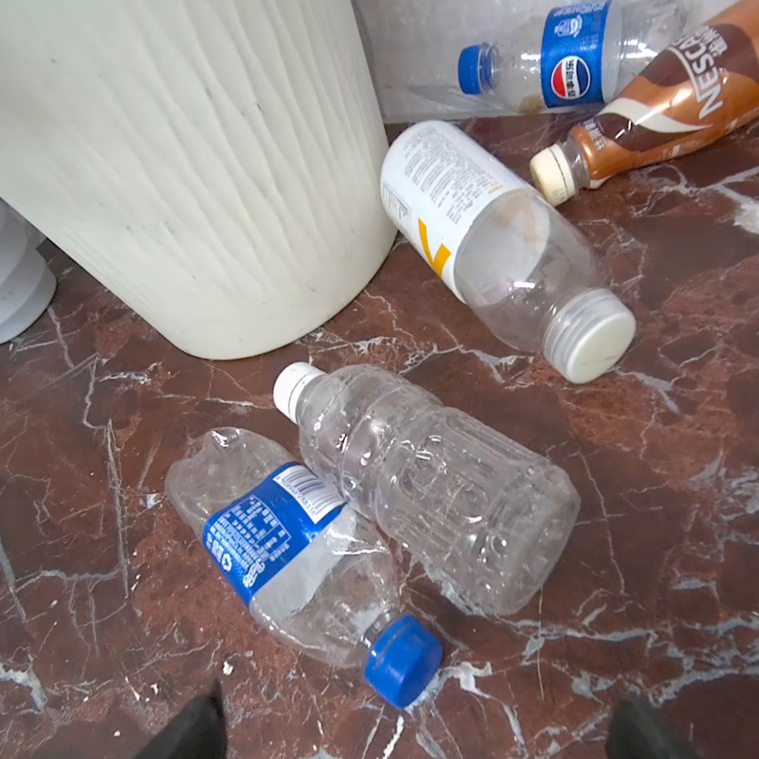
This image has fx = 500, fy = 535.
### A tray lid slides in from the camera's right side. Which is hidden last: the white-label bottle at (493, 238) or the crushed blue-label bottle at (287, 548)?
the crushed blue-label bottle

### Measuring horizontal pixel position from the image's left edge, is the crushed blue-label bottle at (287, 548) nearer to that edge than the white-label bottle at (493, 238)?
yes

